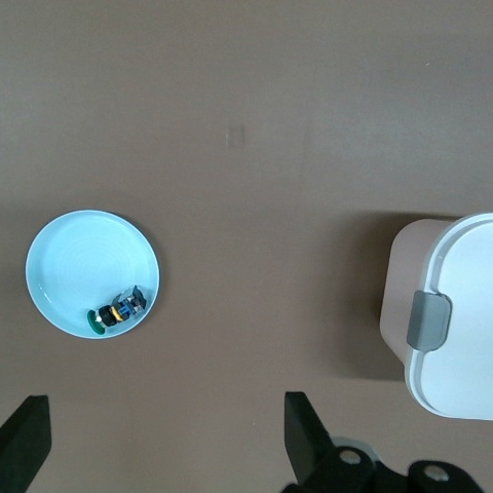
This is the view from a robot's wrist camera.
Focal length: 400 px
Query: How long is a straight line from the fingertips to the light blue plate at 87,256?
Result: about 17.0 inches
